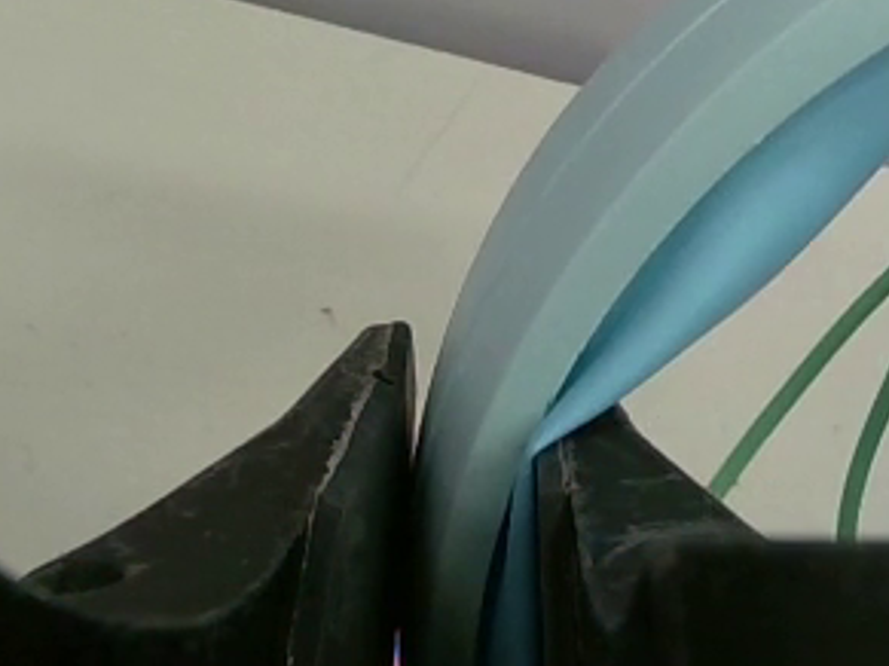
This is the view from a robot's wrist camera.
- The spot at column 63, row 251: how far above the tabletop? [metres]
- Approximately 0.000 m.
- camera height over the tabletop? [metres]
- Approximately 0.482 m.
